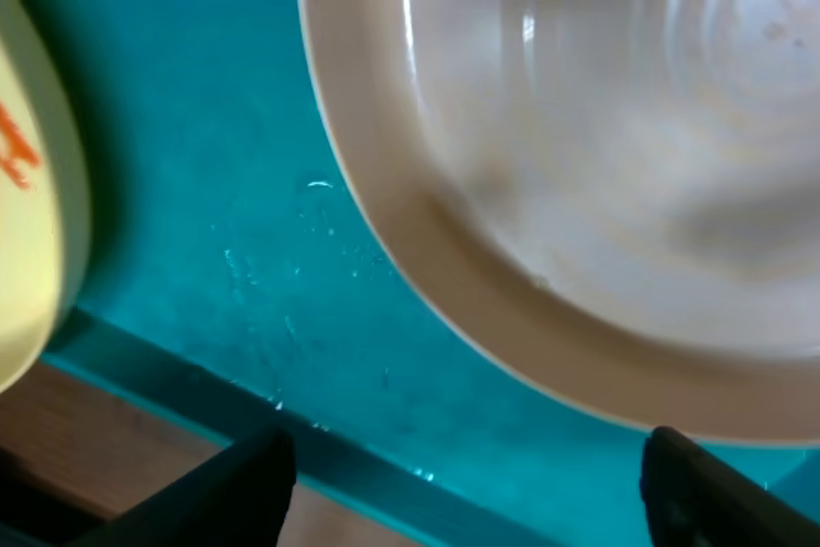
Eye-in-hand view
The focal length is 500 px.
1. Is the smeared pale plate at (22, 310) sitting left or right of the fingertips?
Left.
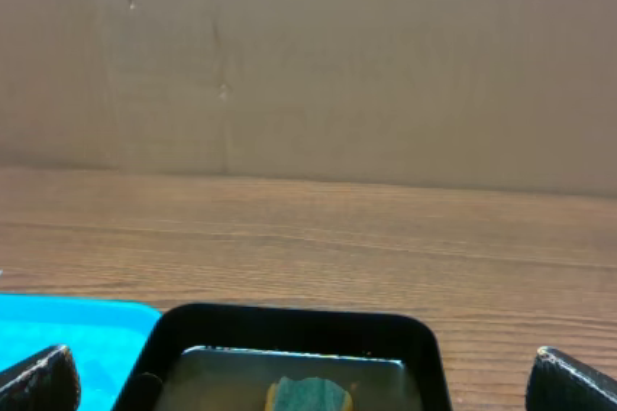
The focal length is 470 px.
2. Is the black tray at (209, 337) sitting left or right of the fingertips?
Left.
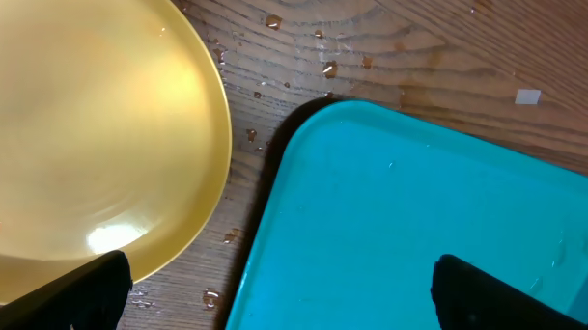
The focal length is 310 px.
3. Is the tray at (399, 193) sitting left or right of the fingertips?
Right.
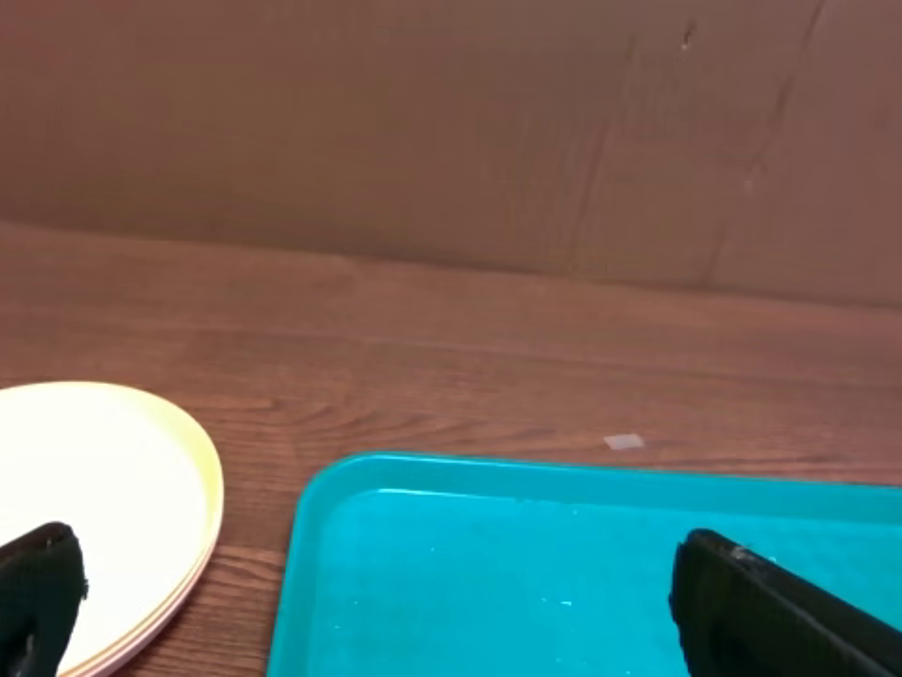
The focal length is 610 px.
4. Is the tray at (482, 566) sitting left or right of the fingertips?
Right.
